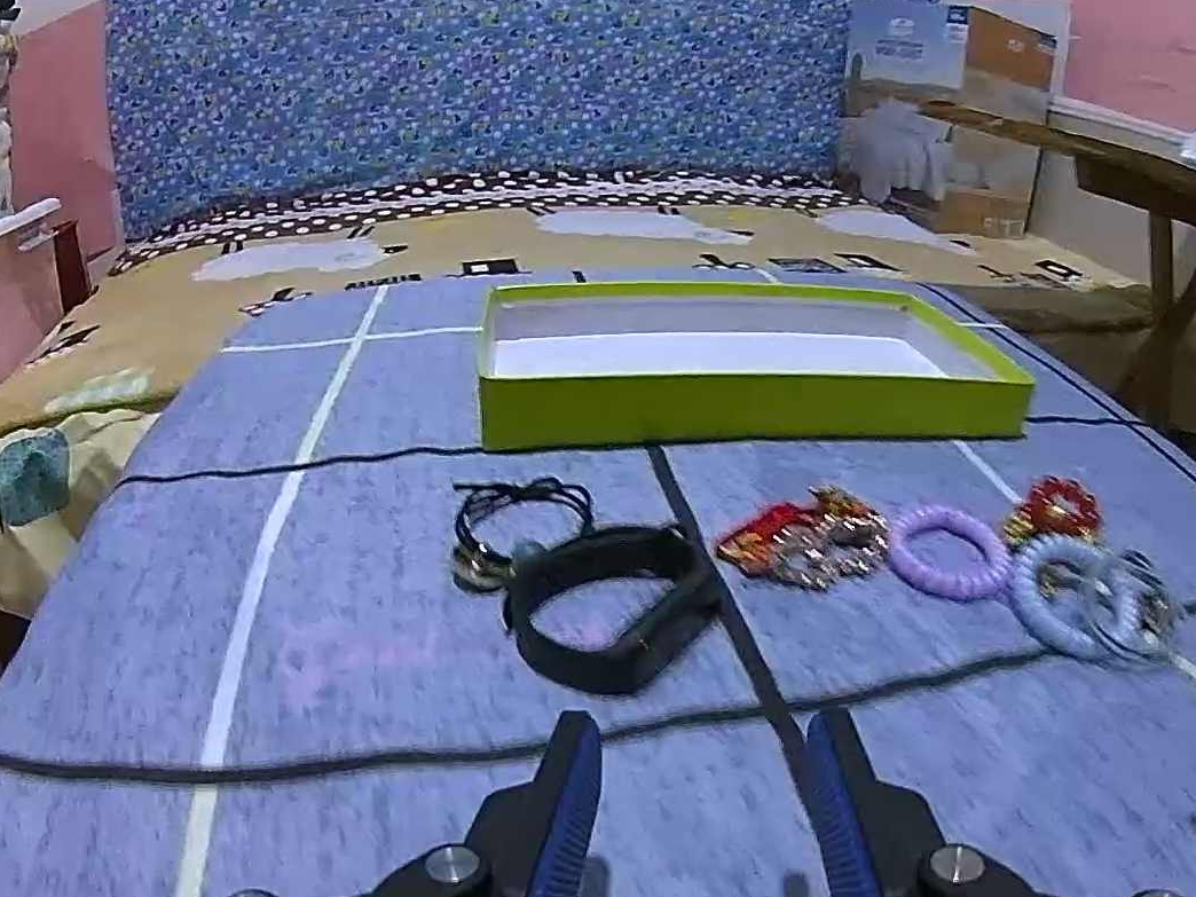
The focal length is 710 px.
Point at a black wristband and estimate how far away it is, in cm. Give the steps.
Pixel: (611, 552)
Edges: (520, 651), (713, 567)
Size in the image = √((713 - 520)² + (651 - 567)²) = 210 px
Actual size ≈ 6.3 cm
Distance = focal length · actual size / size in the image = 710 · 6.3 / 210 = 21.3 cm
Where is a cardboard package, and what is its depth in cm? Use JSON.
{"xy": [961, 180], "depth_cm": 126.3}
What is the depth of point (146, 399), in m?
0.465
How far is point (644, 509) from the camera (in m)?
0.265
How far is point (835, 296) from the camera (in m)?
0.442
